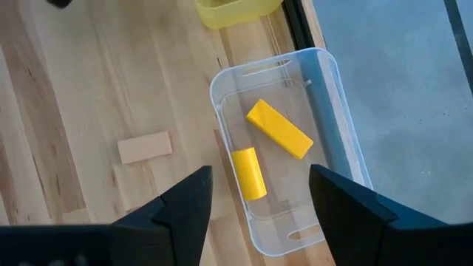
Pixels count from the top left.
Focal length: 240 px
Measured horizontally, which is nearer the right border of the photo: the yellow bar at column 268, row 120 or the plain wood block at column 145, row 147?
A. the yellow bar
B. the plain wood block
A
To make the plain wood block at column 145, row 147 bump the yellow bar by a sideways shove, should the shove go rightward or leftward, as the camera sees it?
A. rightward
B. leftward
A
